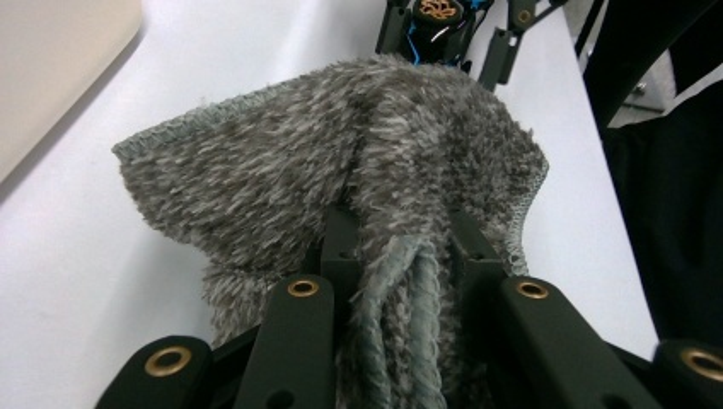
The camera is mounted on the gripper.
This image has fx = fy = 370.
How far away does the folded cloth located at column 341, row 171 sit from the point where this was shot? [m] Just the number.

0.09

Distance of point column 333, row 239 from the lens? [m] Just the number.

0.08

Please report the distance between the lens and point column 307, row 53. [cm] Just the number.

24

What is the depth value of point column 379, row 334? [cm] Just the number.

7

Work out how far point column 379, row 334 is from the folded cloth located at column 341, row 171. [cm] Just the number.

4

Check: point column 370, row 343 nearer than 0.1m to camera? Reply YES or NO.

YES

